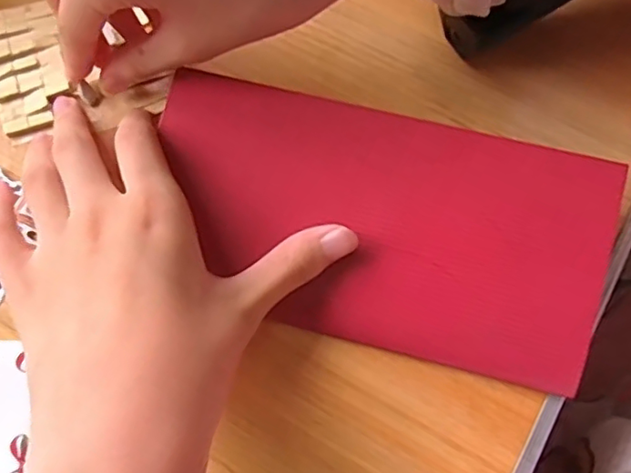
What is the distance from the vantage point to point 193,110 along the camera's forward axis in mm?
224

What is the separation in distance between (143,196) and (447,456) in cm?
13.6

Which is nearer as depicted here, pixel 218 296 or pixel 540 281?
pixel 218 296

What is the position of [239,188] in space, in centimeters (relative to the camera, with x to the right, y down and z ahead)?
(-2.8, -1.8, 21.6)

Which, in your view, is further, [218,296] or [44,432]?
[218,296]

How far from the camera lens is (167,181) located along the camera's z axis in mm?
196

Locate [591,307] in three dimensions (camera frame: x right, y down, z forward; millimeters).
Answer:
(96, 25, 206)

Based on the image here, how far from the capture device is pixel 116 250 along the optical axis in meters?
0.17

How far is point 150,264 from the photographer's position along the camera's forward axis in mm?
172

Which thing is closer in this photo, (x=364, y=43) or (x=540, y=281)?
(x=540, y=281)

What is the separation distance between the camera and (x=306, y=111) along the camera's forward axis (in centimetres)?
22.0

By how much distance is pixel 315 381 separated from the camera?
8.35 inches

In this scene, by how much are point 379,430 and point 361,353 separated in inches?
1.08

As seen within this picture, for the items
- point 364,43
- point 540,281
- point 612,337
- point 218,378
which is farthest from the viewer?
point 612,337

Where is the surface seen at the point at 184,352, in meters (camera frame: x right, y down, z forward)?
(-0.036, 0.032, 0.159)

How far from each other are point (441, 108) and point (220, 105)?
9.3 centimetres

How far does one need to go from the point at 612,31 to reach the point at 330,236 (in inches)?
6.44

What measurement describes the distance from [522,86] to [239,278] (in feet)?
0.48

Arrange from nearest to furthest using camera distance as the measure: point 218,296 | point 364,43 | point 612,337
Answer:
point 218,296, point 364,43, point 612,337

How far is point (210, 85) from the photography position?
226 millimetres

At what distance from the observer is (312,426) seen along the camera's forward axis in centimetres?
20.7

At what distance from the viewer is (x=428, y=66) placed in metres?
0.26
